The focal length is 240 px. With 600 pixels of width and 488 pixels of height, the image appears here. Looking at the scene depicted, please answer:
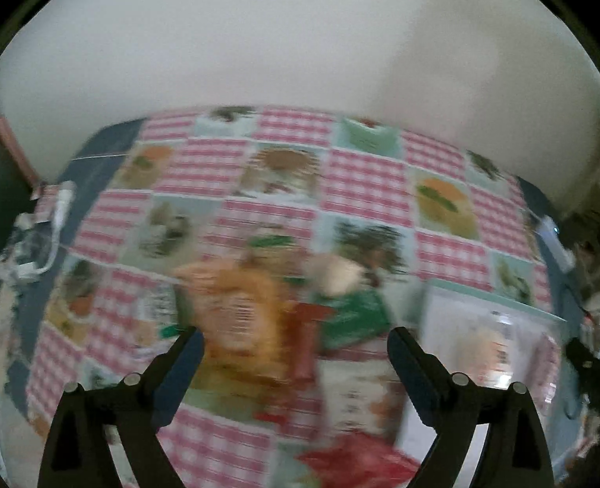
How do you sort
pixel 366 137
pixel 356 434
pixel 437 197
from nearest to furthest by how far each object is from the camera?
1. pixel 356 434
2. pixel 437 197
3. pixel 366 137

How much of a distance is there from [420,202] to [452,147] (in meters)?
0.18

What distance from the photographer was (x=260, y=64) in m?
0.35

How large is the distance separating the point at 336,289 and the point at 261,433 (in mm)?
151

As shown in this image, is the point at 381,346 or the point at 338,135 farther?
the point at 338,135

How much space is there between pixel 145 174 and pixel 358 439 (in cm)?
44.5

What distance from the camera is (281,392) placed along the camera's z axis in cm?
18.0

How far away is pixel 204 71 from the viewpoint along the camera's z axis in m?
0.36

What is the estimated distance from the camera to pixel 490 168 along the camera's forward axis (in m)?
0.35

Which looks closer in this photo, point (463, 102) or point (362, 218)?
point (362, 218)

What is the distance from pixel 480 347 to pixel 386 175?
257 mm

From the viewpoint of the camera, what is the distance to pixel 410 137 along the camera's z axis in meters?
0.36

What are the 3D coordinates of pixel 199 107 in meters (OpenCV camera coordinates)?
(-0.196, -0.277, 0.399)

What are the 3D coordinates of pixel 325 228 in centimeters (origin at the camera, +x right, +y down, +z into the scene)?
(2.9, -1.8, 27.9)

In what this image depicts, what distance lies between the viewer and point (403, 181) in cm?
32.4

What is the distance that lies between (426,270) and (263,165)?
0.26 meters

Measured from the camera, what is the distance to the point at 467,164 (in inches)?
13.77

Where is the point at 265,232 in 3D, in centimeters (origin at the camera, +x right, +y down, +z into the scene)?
(-3.6, -1.2, 25.0)

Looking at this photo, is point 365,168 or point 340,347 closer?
point 340,347

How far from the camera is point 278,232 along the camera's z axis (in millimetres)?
252

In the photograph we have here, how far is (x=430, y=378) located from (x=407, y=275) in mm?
198

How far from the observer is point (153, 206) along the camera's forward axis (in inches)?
11.73

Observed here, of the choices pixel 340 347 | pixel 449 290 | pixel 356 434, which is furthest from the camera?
pixel 449 290
